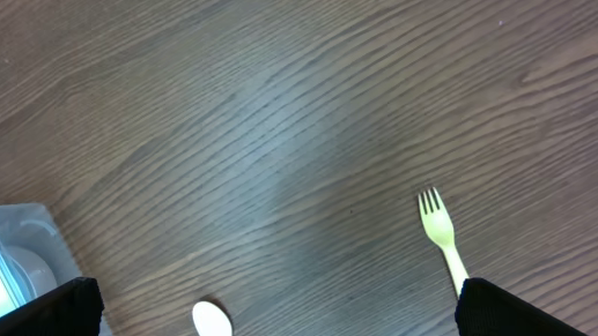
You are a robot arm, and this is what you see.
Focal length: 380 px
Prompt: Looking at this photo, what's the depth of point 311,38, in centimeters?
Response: About 36.4 cm.

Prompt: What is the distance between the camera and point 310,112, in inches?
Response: Roughly 14.4 in.

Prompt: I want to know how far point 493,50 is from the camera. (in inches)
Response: About 14.3 in from the camera.

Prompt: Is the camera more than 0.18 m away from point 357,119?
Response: yes

